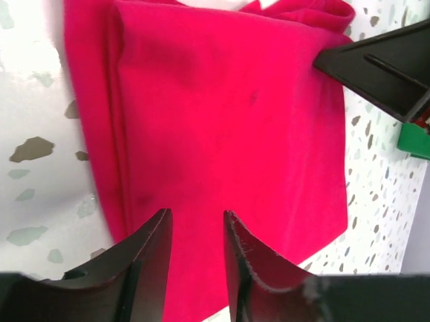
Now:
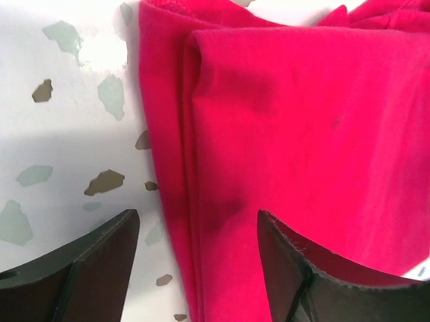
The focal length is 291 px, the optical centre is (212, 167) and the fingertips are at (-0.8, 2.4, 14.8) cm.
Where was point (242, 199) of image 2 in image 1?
[170, 167]
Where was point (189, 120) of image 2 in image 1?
[116, 88]
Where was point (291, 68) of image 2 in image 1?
[209, 44]
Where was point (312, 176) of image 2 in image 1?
[235, 148]
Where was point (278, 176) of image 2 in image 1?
[204, 147]
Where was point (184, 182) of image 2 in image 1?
[115, 152]
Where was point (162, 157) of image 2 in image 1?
[92, 128]
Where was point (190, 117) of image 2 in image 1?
[116, 85]
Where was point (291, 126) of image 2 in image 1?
[213, 99]
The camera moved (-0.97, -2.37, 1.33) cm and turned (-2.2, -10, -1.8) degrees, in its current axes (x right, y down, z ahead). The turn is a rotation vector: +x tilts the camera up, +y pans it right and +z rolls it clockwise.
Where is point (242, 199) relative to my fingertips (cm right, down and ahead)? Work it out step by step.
In image 1: (170, 167)
Lens distortion: small
Corrected for the turn = (170, 167) rotated by (2.2, 10, 1.8) degrees = (221, 155)
Parallax in y = 155 - 199 = -44 px
Pixels from centre = 155 - 167 = -12 px
Depth = (focal length × move down - pixels from centre × move ahead) / parallax = (291 × (-2.37) - (-12) × 1.33) / (-44) = (-689.67 - (-15.96)) / (-44) = -673.71 / (-44) = 15.3 cm
Right of the camera = (x - centre x) × depth / focal length = (242 - 212) × 15.3 / 291 = 1.6 cm
Down from the camera = (y - centre y) × depth / focal length = (199 - 167) × 15.3 / 291 = 1.7 cm
From the fingertips = (right, down, depth) - fingertips = (1.6, 1.7, 15.3) - (-0.8, 2.4, 14.8) = (2.4, -0.7, 0.5) cm
Between the fingers? maybe
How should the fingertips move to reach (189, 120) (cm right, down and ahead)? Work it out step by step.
In image 1: (116, 88)
Lens distortion: small
Corrected for the turn = (116, 88) rotated by (2.2, 10, 1.8) degrees = (172, 77)
Parallax in y = 77 - 120 = -43 px
Pixels from centre = 77 - 167 = -90 px
Depth = (focal length × move down - pixels from centre × move ahead) / parallax = (291 × (-2.37) - (-90) × 1.33) / (-43) = (-689.67 - (-119.7)) / (-43) = -569.97 / (-43) = 13.3 cm
Right of the camera = (x - centre x) × depth / focal length = (189 - 212) × 13.3 / 291 = -1.1 cm
Down from the camera = (y - centre y) × depth / focal length = (120 - 167) × 13.3 / 291 = -2.1 cm
From the fingertips = (right, down, depth) - fingertips = (-1.1, -2.1, 13.3) - (-0.8, 2.4, 14.8) = (-0.3, -4.5, -1.5) cm
Between the fingers? no
